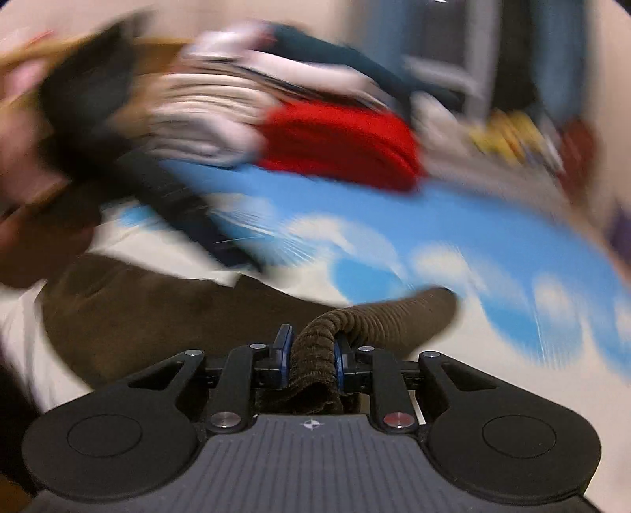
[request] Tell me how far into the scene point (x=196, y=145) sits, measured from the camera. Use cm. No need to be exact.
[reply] around 115 cm
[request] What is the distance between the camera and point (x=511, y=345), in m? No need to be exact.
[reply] around 0.37 m
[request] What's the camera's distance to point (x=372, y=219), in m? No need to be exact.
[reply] around 0.73 m
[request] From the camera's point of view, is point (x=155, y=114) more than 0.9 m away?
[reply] yes
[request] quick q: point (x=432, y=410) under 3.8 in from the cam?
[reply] yes
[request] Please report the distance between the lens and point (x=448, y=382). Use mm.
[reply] around 72 mm
